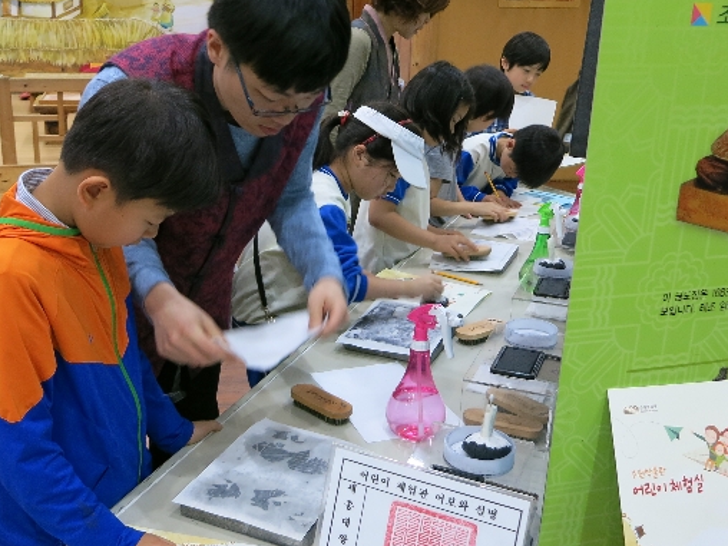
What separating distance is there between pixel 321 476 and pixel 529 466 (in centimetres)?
30

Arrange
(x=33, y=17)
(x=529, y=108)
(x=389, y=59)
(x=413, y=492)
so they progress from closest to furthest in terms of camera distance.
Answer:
(x=413, y=492) → (x=389, y=59) → (x=529, y=108) → (x=33, y=17)

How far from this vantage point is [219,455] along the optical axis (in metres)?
1.16

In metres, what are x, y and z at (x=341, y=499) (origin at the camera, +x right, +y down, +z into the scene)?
(-0.02, 0.21, 0.74)

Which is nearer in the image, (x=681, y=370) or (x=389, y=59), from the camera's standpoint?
(x=681, y=370)

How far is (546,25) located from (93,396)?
204 inches

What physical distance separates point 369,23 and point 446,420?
69.7 inches

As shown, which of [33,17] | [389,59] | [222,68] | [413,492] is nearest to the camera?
[413,492]

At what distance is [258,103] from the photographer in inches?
43.1

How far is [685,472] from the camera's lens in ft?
2.83

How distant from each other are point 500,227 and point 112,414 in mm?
1876

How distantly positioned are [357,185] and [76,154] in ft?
3.75

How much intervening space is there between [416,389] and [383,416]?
0.10 metres

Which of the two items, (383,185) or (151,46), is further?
(383,185)

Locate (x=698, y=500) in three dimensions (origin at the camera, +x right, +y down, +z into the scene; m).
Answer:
(0.34, 0.23, 0.86)

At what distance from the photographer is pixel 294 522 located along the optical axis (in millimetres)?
1003

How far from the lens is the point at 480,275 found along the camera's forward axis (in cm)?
219

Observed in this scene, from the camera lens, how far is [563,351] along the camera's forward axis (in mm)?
830

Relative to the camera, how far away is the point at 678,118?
0.78m

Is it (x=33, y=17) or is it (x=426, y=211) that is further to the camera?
(x=33, y=17)

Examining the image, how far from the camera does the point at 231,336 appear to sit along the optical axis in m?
1.13

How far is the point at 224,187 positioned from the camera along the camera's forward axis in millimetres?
1245

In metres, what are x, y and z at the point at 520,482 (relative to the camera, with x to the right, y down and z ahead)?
(0.21, 0.29, 1.13)
